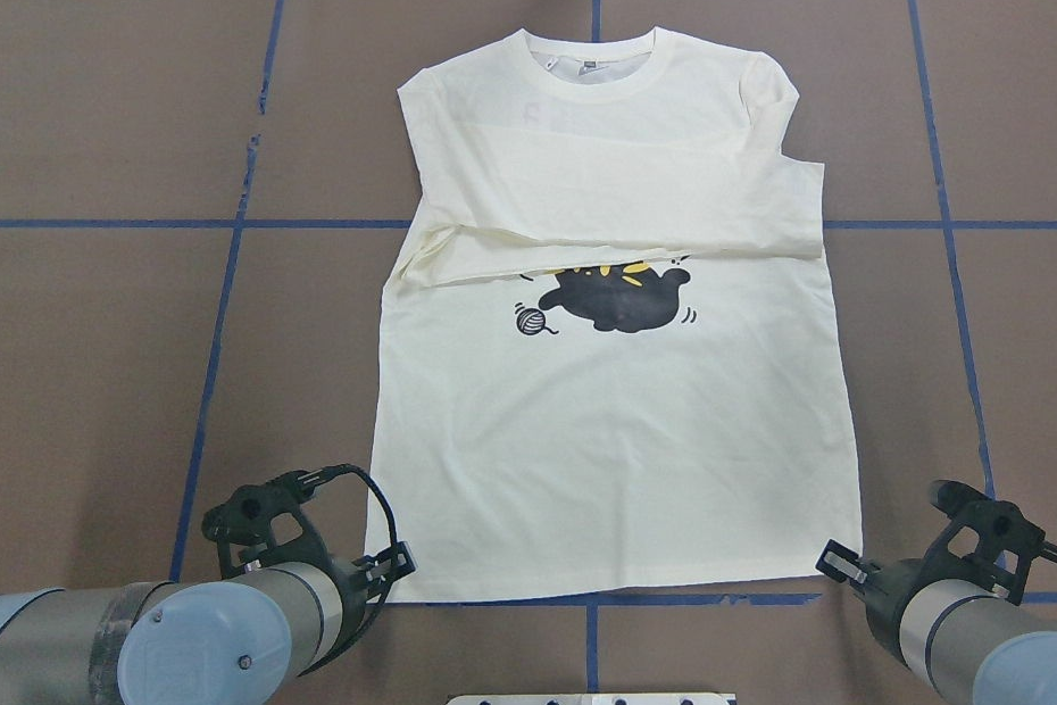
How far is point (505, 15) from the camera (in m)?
1.005
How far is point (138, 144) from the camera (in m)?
0.933
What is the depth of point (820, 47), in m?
0.990
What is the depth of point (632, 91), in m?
0.962
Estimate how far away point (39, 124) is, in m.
0.934
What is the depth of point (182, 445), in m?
0.807
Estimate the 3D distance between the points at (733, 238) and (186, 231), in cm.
61.1
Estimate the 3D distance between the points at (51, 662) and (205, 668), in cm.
9.4
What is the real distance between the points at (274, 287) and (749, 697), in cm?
64.0
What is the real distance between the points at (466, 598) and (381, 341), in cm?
28.1
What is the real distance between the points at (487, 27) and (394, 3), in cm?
13.1
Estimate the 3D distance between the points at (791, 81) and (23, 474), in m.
0.936
